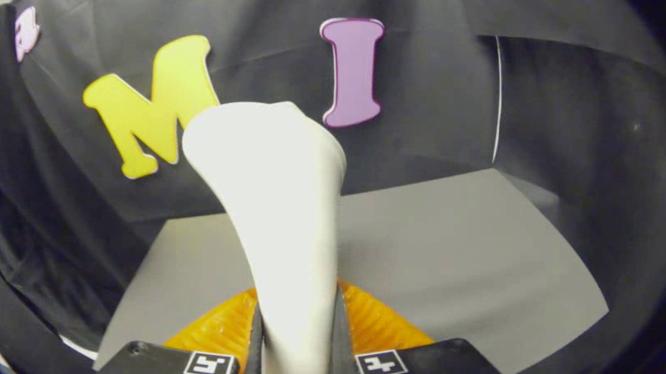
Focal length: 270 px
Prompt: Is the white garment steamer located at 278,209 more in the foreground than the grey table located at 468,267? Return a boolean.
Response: true

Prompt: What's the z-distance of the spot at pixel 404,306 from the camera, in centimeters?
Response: The spot at pixel 404,306 sits about 21.8 centimeters away.

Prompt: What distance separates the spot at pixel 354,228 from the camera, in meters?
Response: Looks like 0.324 meters.

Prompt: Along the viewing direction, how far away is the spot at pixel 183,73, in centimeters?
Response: I'd estimate 43.8 centimeters.

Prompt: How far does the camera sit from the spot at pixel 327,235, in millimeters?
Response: 130 millimeters from the camera.

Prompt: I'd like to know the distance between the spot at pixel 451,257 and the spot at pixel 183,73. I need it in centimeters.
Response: Looks like 57.5 centimeters.

